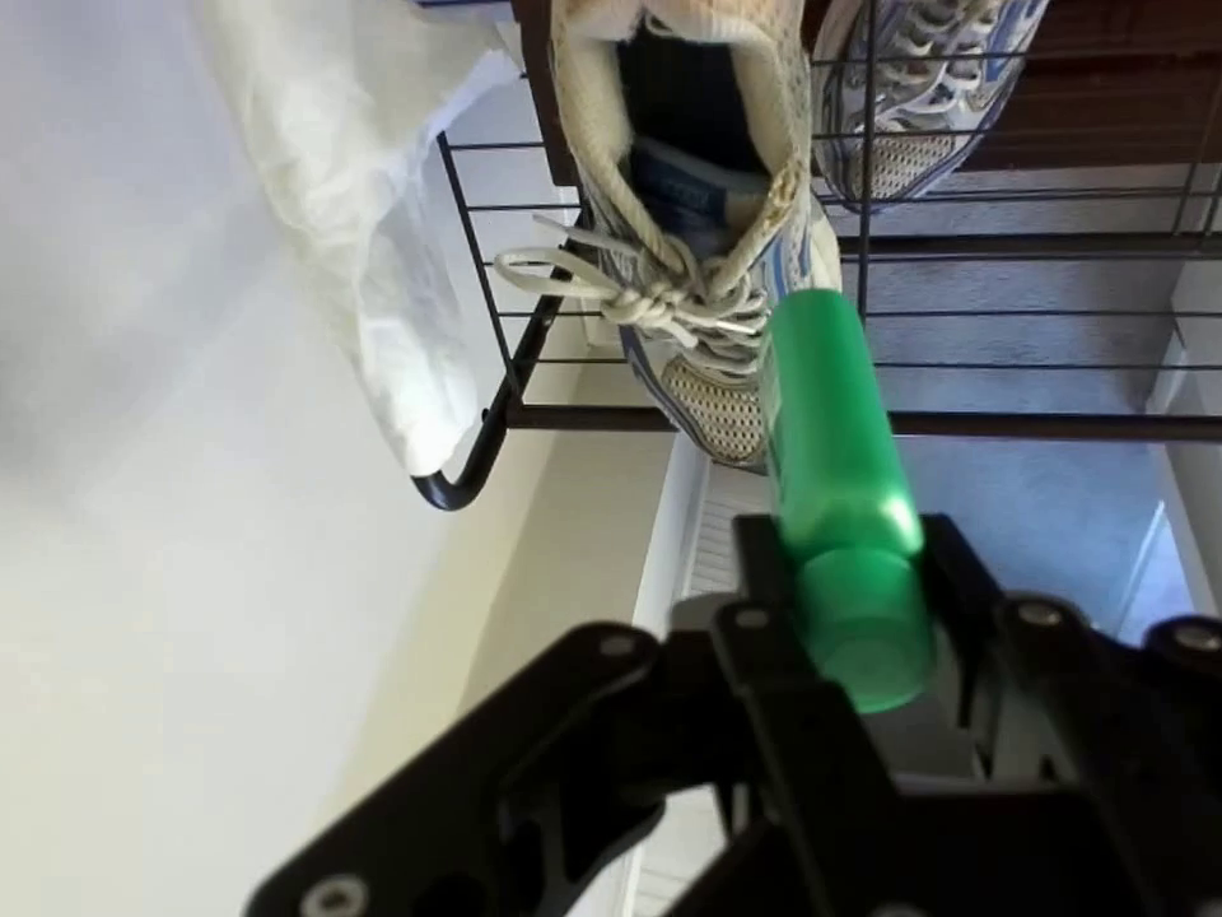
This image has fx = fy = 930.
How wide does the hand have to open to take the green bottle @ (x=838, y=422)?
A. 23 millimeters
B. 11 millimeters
A
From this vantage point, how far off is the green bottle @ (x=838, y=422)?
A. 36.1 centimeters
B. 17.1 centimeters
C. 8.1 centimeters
B
